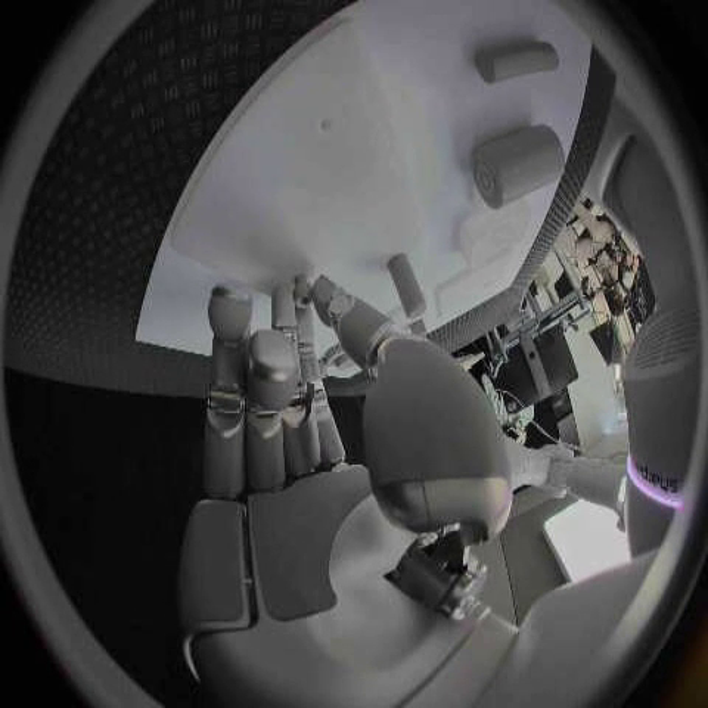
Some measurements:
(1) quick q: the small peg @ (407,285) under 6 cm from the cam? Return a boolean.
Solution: false
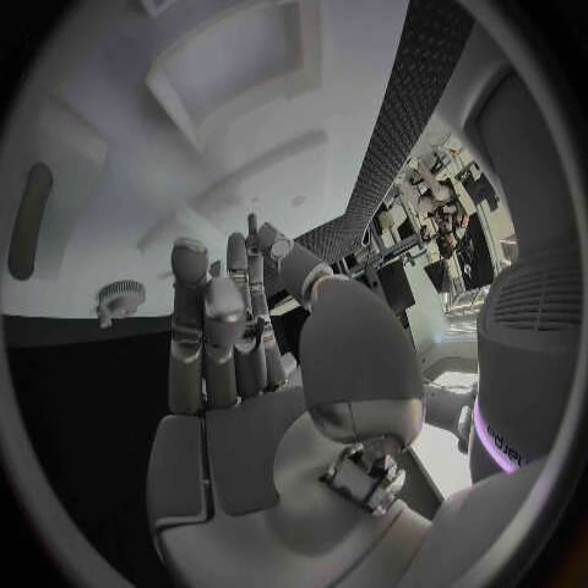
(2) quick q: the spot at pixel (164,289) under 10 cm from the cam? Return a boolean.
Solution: false
